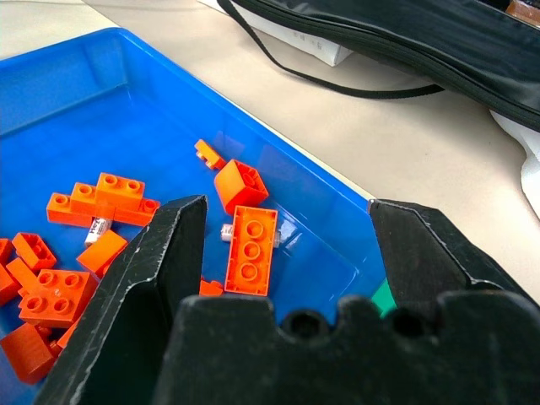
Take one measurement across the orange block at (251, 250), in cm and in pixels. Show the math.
Physical size ~ 2.8 cm
Edges: (230, 248), (272, 253)
Size in pixels = sqrt((272 - 230)**2 + (253 - 248)**2) = 42 px
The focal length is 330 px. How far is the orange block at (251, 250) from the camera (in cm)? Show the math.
Depth = focal length * physical size / size in pixels = 330 * 2.8 / 42 = 22.0 cm
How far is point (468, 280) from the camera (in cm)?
6.1
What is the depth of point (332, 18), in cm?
27.1
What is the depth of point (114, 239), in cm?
22.4
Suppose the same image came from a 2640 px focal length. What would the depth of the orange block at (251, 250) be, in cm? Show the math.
Depth = focal length * physical size / size in pixels = 2640 * 2.8 / 42 = 176.0 cm
